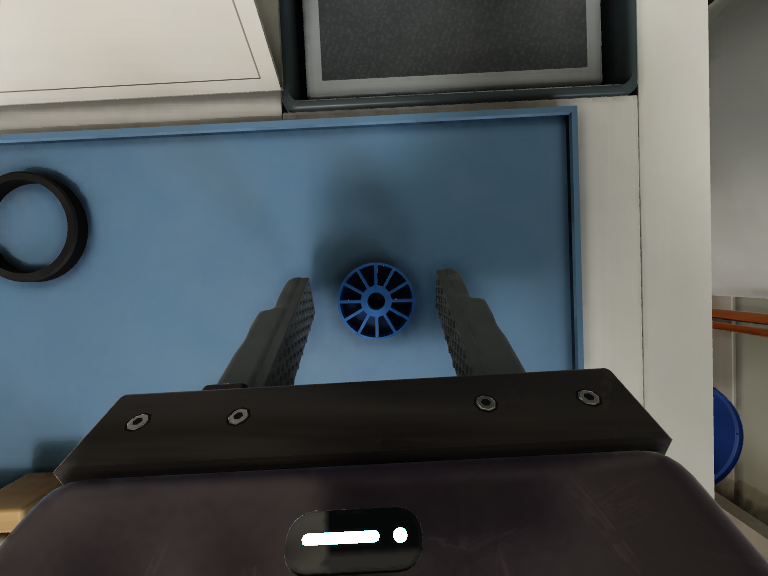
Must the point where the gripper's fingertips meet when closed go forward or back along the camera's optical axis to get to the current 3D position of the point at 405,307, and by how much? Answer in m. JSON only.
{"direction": "forward", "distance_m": 0.020}

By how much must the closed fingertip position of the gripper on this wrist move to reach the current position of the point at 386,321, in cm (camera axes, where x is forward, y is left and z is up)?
(2.0, -0.6, -1.6)

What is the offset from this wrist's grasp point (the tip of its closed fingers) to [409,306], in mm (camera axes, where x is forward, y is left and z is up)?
(20, -19, -8)

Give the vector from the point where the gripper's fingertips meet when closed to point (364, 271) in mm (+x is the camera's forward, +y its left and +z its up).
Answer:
(19, 6, 11)

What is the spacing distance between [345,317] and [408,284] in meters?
0.038

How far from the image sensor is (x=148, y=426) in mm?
69

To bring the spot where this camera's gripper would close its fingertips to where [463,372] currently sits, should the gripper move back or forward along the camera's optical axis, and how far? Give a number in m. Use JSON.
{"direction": "back", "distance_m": 0.054}

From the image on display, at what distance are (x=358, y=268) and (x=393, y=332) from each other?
0.038 meters

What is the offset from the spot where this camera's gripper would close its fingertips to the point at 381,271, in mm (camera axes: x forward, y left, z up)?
(19, -3, 11)

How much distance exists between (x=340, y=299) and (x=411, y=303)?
1.49 inches

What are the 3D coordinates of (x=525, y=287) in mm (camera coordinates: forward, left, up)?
(185, -77, 0)

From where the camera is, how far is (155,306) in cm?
18.7

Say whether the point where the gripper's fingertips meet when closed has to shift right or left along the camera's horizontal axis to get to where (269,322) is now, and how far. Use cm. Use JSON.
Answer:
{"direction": "left", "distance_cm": 3.7}

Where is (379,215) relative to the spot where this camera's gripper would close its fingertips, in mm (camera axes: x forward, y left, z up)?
(20, -2, 41)

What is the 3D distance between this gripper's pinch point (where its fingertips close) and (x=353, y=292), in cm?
2.3

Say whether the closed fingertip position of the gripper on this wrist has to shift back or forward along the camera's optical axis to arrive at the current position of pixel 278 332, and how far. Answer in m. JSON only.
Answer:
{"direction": "back", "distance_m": 0.044}

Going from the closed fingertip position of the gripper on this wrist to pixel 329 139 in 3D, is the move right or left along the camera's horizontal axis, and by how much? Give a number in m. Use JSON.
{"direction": "left", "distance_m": 0.024}

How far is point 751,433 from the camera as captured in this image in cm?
96.8

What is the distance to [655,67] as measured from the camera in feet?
0.624

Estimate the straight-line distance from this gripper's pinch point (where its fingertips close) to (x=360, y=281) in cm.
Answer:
2.2
